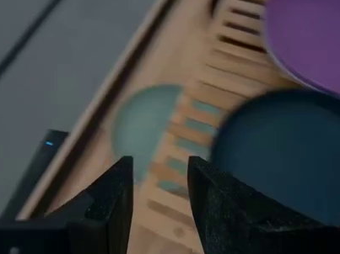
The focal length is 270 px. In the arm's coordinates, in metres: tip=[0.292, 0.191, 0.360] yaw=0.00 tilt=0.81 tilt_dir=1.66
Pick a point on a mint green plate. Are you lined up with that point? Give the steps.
Mint green plate: pixel (151, 125)
Going straight down, the gripper lands at: (170, 225)
Offset right in the image ~ -0.026 m
Offset up in the image ~ 0.187 m
Image right, in the arm's axes = (cos(yaw), sin(yaw)) = (cos(0.00), sin(0.00)) = (1.000, 0.000)
Image up, in the arm's axes = (-sin(yaw), cos(yaw)) = (0.000, 1.000)
Move = offset right * image right + offset up * image up = -0.026 * (1.000, 0.000) + 0.187 * (0.000, 1.000) = (-0.026, 0.187) m
Goal = tip + move = (0.292, 0.191) + (-0.026, 0.187) = (0.266, 0.378) m
Length of the move = sqrt((-0.026)**2 + 0.187**2) = 0.189 m
Lined up (within 0.02 m)? 0.189 >= 0.02, so no
